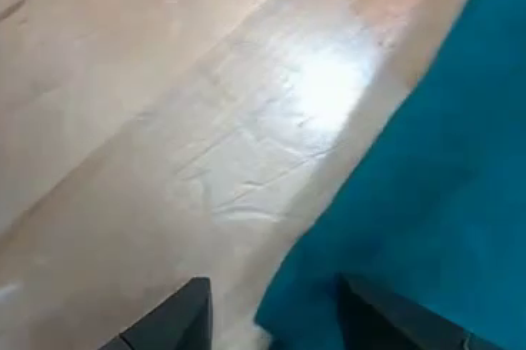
Getting the TCP in line with the teal towel at [509, 212] takes 6.8 centimetres right and 1.0 centimetres up.
To be level with the teal towel at [509, 212], the gripper must still advance 2.8 centimetres.
